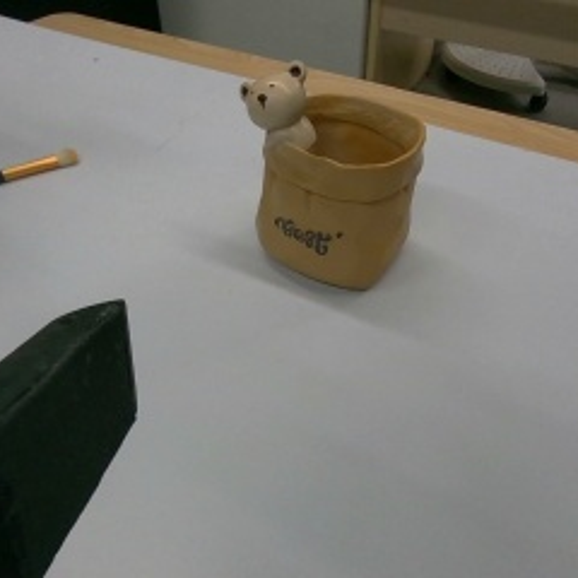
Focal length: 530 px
Q1. The small tan pouch-shaped cup — how wide is it in reality?
[A] 2.8 inches
[B] 8.8 inches
[C] 15.7 inches
[D] 5.0 inches
A1. A

Q2. Depth to the makeup brush at (x=56, y=162), please.
[A] 30.0 inches
[B] 6.7 inches
[C] 14.1 inches
A2. C

